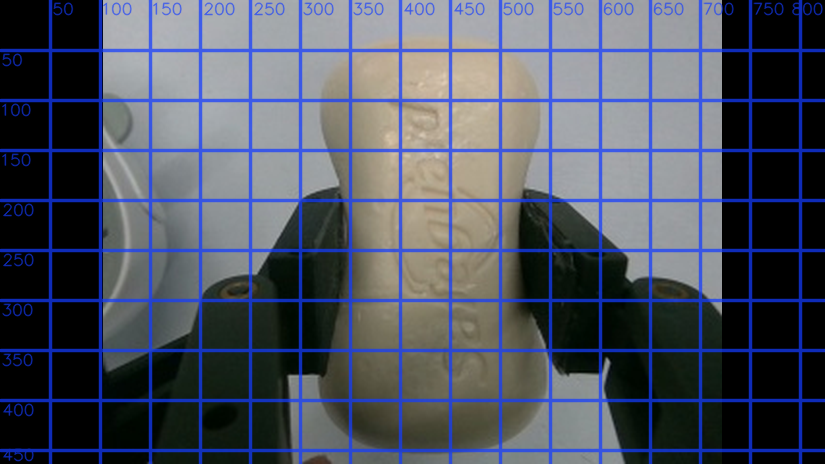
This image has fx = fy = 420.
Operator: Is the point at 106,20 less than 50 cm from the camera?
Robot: Yes.
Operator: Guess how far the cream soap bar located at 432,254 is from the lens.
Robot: About 7.9 cm from the camera.
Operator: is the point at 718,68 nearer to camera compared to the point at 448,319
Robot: No.
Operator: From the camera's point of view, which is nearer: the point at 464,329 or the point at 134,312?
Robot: The point at 464,329.
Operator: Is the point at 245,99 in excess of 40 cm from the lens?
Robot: No.
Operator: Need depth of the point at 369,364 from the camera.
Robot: Somewhere near 7.7 cm.
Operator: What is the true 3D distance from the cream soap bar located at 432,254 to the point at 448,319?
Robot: My estimate is 1.2 cm.
